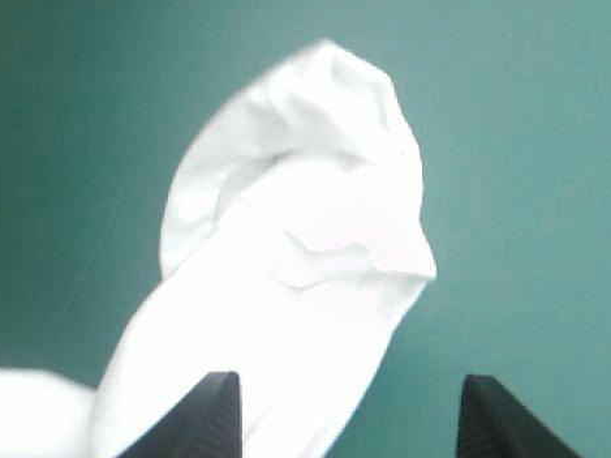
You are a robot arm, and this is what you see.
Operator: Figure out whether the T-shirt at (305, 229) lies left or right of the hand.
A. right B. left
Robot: B.
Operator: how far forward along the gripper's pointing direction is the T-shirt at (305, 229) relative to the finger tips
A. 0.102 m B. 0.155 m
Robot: A.
